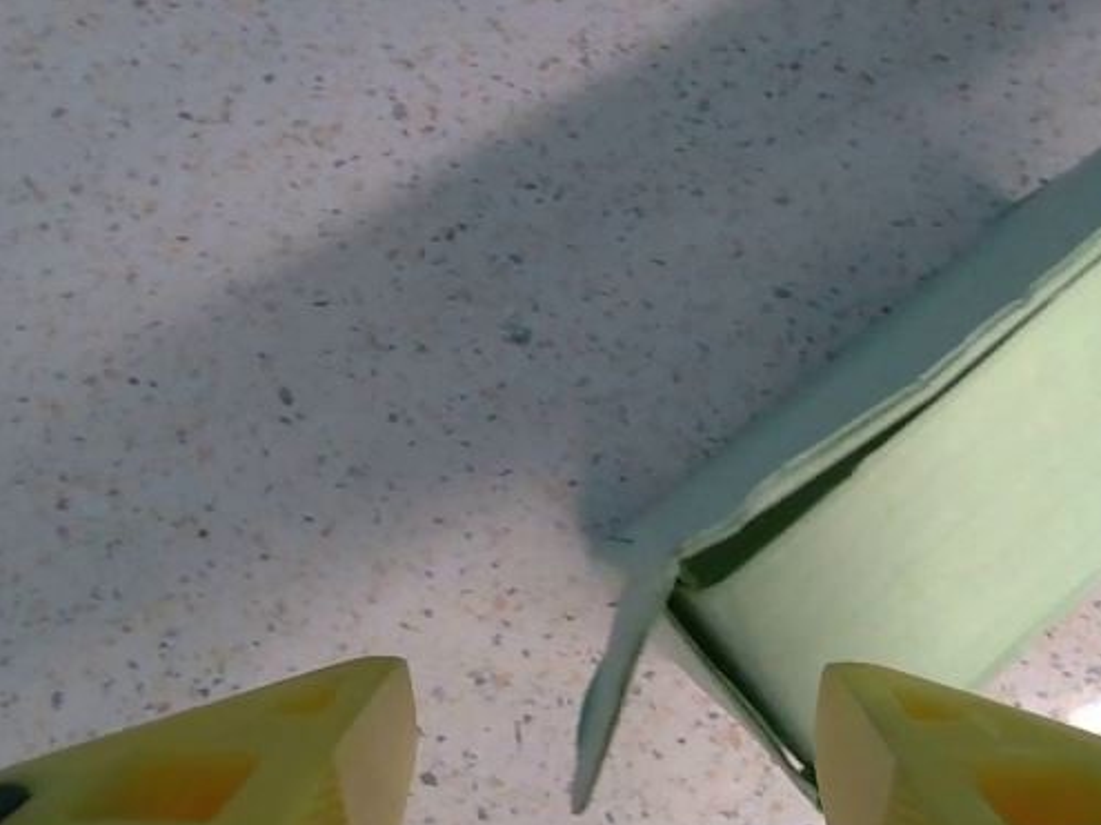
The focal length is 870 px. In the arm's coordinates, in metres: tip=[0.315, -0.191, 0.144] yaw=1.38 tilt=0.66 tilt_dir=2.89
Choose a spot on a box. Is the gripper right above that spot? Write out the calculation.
Box: at (1048, 454)
Going straight down, the gripper lands at: (596, 614)
Gap right in the image ≈ 0.062 m
Gap up in the image ≈ 0.029 m
Image right, in the arm's axes = (cos(yaw), sin(yaw)) = (cos(1.38), sin(1.38)) = (0.190, 0.982)
Image up, in the arm's axes = (-sin(yaw), cos(yaw)) = (-0.982, 0.190)
Move = gap right * image right + gap up * image up = 0.062 * (0.190, 0.982) + 0.029 * (-0.982, 0.190) = (-0.017, 0.066) m
New position = tip + move = (0.315, -0.191) + (-0.017, 0.066) = (0.298, -0.125) m
Distance to move = sqrt((-0.017)^2 + 0.066^2) = 0.068 m
Lined up (within 0.02 m)? 0.068 >= 0.02, so no
